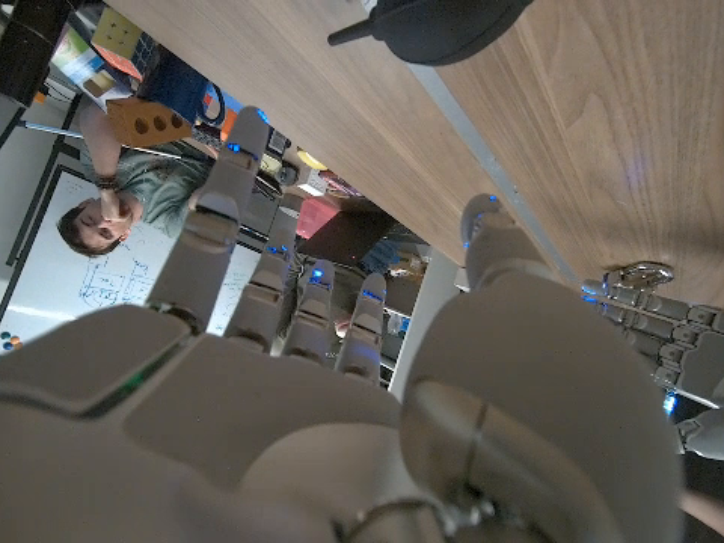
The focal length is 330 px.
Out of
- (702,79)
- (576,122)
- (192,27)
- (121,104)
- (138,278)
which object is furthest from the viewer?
(138,278)

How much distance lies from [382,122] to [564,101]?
169mm

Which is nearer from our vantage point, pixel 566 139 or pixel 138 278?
pixel 566 139

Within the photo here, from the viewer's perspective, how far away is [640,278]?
0.47m

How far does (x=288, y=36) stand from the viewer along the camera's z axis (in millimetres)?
273

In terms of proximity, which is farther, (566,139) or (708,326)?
(708,326)

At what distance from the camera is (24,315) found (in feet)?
4.74

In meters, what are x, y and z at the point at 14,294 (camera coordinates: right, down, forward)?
(-1.452, 0.092, 1.413)

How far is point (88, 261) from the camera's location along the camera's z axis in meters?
1.56

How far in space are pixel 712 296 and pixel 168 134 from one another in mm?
834

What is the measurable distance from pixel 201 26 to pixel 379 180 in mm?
279

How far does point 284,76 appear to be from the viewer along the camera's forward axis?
0.33 m

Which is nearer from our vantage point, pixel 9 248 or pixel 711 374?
pixel 711 374

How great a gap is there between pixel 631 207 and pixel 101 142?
1401 millimetres

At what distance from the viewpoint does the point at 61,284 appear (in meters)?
1.51

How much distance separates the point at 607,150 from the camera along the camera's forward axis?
0.27 meters

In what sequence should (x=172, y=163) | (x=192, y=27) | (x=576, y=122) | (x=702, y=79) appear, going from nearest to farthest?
(x=702, y=79) < (x=576, y=122) < (x=192, y=27) < (x=172, y=163)

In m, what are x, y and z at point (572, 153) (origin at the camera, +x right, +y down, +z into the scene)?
(0.179, -0.093, 0.284)

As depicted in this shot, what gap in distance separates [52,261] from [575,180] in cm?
193.9

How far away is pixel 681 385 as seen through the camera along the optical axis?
12.91 inches

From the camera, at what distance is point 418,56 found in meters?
0.17

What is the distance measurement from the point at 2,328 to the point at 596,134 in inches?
81.03

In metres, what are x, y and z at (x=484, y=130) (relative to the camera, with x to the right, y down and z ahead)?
(0.109, -0.115, 0.297)
